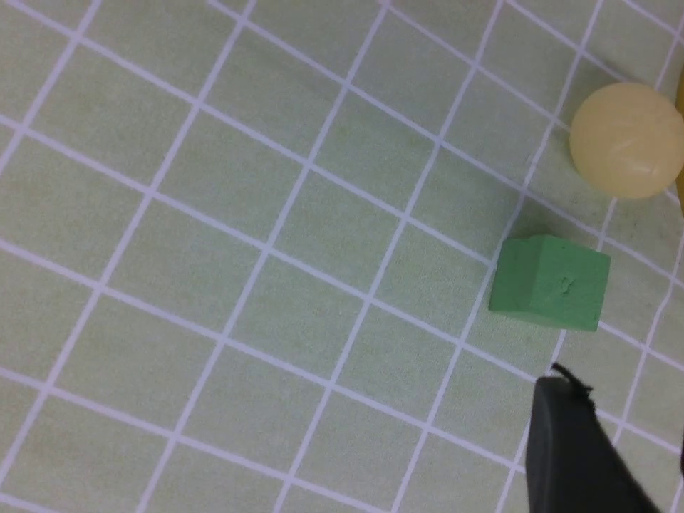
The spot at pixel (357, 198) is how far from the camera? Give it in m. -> 0.275 m
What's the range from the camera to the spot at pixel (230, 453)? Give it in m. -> 0.251 m
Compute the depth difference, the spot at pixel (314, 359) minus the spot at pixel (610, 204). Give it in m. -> -0.052 m
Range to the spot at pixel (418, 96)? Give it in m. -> 0.287 m
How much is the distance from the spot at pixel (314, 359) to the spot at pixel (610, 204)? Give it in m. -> 0.169 m
